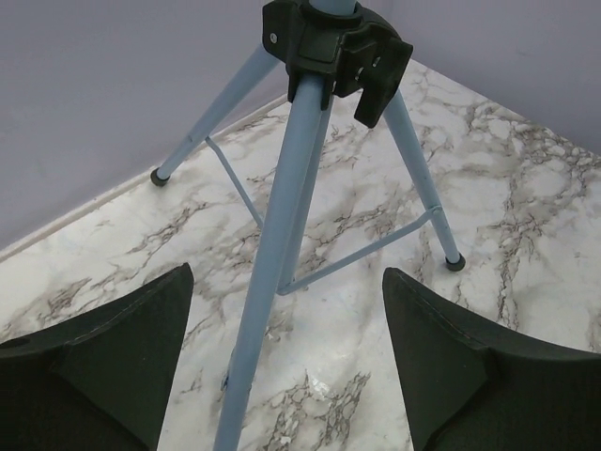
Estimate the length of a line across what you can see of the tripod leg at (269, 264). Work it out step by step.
Real size: about 1.2 cm
Edge pixels: (256, 261), (280, 267)
Size in the image = sqrt((280 - 256)^2 + (267 - 261)^2) = 25 px
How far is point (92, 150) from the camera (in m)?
0.380
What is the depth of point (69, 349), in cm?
7.3
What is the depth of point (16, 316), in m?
0.320
